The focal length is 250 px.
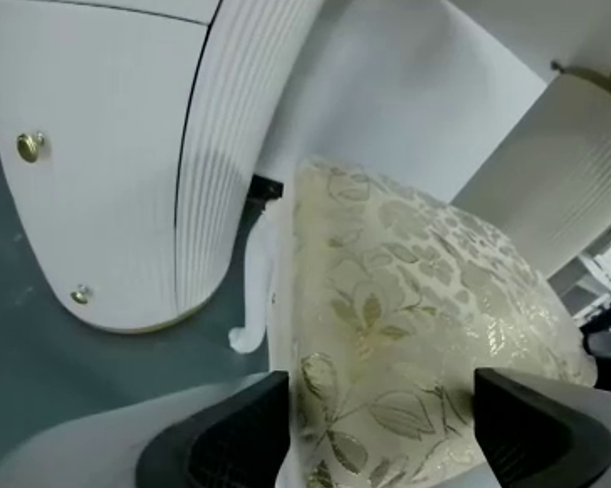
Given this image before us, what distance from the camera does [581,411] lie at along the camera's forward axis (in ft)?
0.089

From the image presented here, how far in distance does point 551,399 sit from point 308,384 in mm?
72

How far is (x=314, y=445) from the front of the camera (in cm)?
7.1

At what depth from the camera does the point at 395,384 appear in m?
0.081

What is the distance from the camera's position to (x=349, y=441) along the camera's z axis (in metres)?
0.069

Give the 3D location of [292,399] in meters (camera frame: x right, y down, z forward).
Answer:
(-0.007, 0.054, 0.081)

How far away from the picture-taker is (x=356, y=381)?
0.263 ft

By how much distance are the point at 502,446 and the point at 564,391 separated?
2.5 centimetres

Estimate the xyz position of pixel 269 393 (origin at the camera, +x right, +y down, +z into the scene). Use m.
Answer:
(-0.012, 0.043, 0.069)

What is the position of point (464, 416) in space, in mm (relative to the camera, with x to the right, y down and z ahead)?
(57, 68, 73)

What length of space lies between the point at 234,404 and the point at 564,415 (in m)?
0.077

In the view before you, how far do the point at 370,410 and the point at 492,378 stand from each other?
0.139 feet

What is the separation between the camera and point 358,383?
80 millimetres

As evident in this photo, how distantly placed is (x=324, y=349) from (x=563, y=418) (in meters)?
0.073

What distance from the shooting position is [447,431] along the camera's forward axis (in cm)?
7.1

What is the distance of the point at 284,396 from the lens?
78mm

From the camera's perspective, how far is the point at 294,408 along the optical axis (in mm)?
80
